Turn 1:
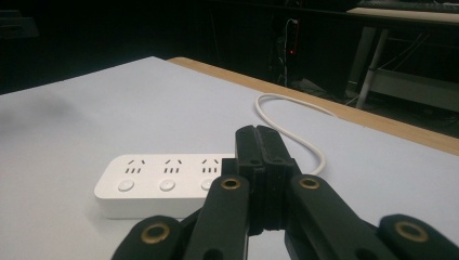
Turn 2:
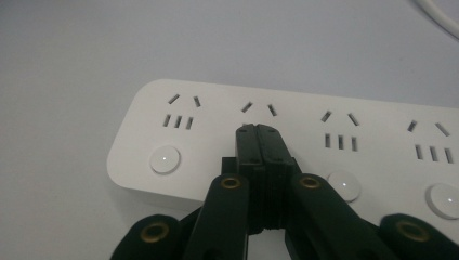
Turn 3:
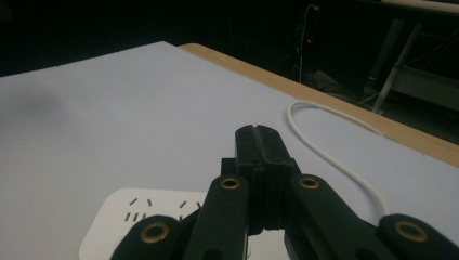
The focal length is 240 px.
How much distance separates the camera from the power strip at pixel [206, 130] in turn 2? approx. 12.5 cm
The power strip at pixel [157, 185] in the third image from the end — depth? approx. 24.3 cm
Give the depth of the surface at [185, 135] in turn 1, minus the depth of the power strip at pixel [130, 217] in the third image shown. 18.3 cm
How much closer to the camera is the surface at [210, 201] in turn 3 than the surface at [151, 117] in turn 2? 6.7 cm
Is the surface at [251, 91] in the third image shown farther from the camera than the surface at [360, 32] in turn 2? yep
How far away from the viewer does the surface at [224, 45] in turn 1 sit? approx. 160.2 cm
